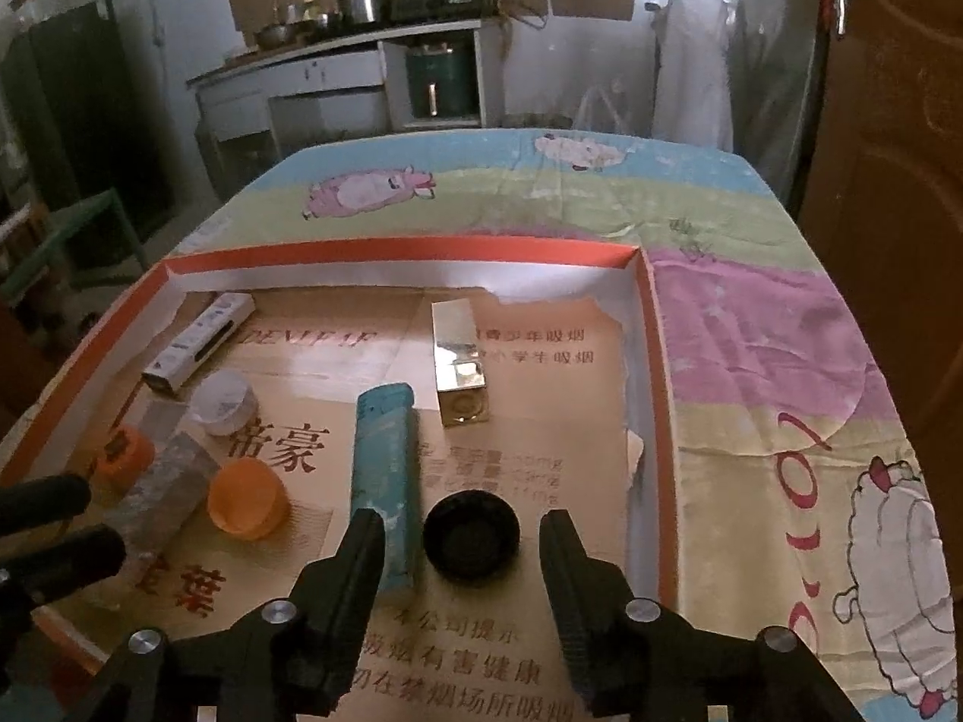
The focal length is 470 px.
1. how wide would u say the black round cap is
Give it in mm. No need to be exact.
30 mm.
